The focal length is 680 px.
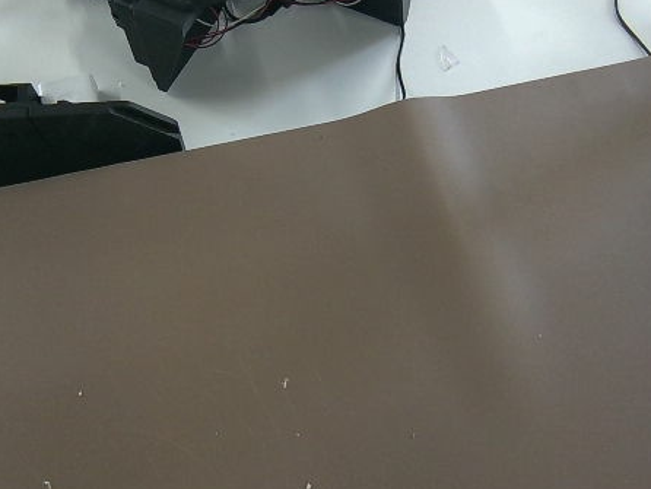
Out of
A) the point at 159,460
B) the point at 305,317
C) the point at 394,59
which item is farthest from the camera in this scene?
the point at 394,59

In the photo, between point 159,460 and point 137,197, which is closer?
point 159,460

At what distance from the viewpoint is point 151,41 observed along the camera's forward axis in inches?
24.48

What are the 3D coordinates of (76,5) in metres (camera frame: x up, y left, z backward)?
(0.260, 0.270, -0.726)

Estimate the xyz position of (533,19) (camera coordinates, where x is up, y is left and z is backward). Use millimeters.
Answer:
(244, -225, -746)

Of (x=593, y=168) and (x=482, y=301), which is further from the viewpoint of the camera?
(x=593, y=168)

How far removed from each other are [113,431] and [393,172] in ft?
0.952

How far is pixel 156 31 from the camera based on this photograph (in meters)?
0.601

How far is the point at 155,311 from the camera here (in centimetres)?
50.4

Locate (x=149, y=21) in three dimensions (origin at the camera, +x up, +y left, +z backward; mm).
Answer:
(197, 155, -592)

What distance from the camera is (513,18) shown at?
29.35 inches

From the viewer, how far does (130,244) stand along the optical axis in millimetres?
522

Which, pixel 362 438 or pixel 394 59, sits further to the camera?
pixel 394 59

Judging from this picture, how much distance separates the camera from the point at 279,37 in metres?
0.723

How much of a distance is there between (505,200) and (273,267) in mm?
193

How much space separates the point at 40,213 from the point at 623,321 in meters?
0.456

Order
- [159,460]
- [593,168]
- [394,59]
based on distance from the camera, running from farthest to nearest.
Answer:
1. [394,59]
2. [593,168]
3. [159,460]

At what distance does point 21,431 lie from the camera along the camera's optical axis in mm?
469

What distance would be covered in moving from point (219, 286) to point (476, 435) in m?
0.215

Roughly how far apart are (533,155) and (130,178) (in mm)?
329

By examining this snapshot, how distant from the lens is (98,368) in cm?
48.7

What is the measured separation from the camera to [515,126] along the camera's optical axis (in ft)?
1.884

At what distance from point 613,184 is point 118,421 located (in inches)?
16.71
